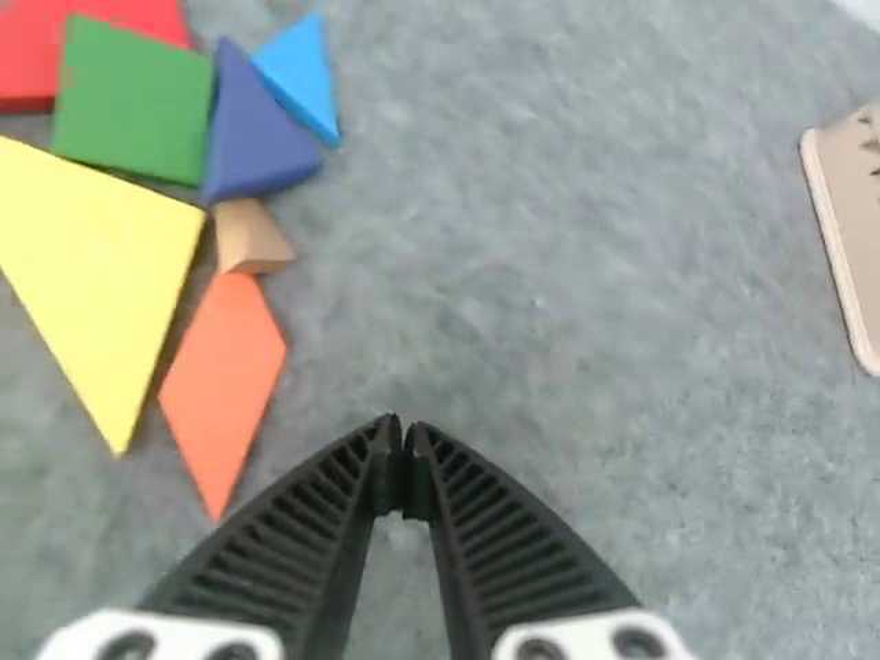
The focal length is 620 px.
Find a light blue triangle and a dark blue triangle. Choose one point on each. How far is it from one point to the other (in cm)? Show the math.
Light blue triangle: pixel (303, 77), depth ≈ 19.7 cm
Dark blue triangle: pixel (256, 138), depth ≈ 18.3 cm
Offset across the image ≈ 2.6 cm
Depth offset = 19.7 − 18.3 = 1.4 cm
Distance = √(offset across the image² + depth offset²) = √(2.6² + 1.4²) = 3.0 cm
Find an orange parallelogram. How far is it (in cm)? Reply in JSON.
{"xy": [220, 378], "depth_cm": 16.4}
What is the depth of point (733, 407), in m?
0.269
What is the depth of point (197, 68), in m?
0.172
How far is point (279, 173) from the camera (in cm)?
18.4
